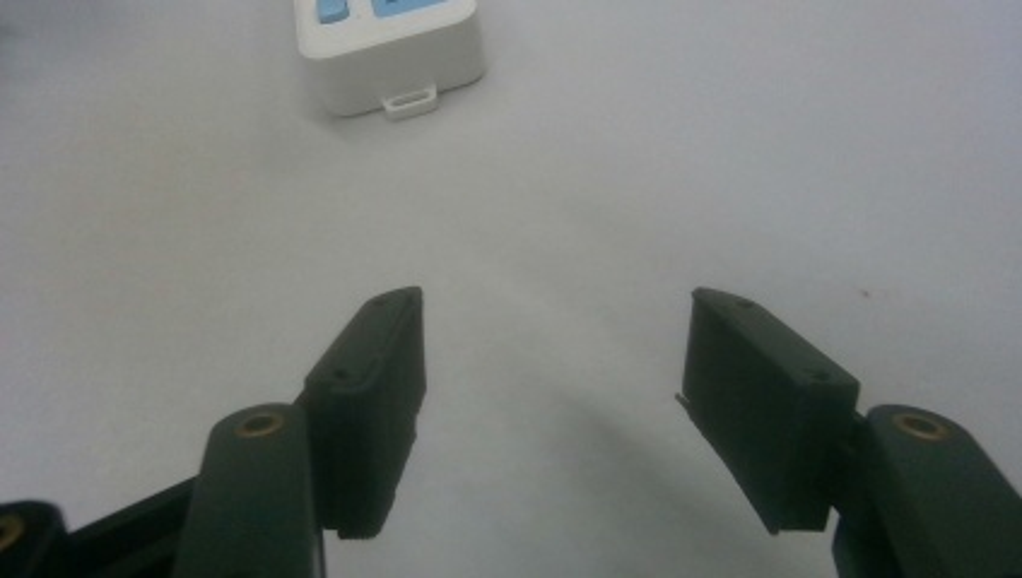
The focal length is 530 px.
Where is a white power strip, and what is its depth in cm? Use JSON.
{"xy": [391, 51], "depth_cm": 19.6}
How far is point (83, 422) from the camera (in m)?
0.152
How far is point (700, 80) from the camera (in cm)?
20.5
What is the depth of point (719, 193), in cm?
17.3
